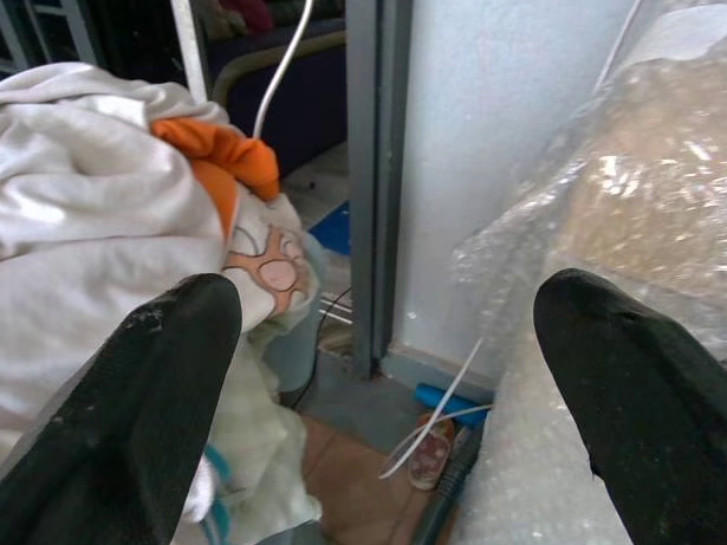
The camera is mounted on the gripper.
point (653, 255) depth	16.7 cm
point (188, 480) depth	7.7 cm
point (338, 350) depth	111.8 cm
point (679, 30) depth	18.4 cm
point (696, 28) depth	18.0 cm
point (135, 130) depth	28.6 cm
